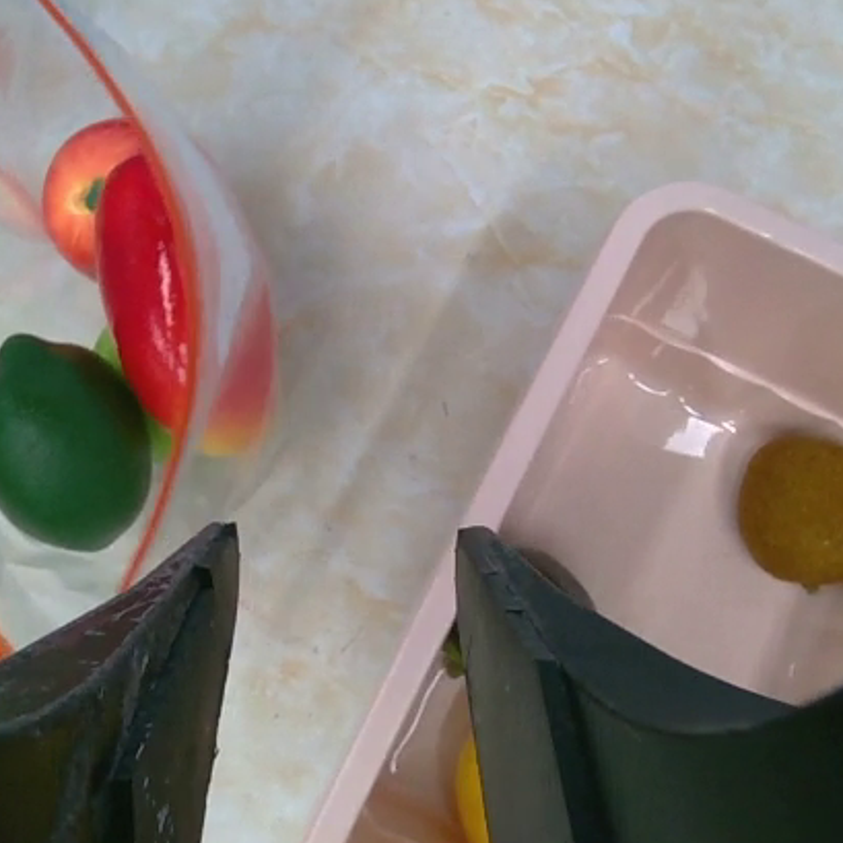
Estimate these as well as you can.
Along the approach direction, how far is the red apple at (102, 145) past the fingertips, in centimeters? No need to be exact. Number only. 22
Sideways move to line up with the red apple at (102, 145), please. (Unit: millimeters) left 105
